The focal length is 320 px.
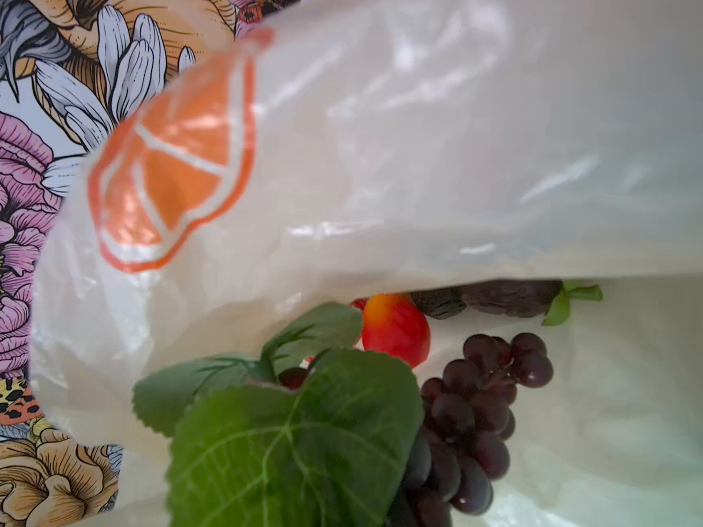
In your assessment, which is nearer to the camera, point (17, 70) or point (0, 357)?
point (17, 70)

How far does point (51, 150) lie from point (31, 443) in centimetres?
38.2

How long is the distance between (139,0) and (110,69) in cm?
8.2

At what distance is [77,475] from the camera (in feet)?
1.574

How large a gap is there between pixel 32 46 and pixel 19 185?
0.136 meters

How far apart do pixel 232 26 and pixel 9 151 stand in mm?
302

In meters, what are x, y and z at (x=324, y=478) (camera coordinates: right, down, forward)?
(-0.005, 0.039, 0.059)

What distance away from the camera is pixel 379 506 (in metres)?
0.063

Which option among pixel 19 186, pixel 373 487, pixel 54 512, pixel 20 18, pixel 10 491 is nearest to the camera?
pixel 373 487

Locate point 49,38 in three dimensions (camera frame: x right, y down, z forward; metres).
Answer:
(-0.318, -0.221, 0.343)

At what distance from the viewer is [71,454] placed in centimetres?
46.7

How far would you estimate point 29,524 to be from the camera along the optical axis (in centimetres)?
45.4

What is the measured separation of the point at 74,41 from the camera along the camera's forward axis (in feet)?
1.168

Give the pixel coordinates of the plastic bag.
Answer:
[390,153]

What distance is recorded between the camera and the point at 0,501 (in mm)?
422

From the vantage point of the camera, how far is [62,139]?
1.211 ft

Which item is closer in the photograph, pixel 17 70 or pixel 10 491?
pixel 17 70

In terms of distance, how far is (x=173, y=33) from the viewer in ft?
1.357
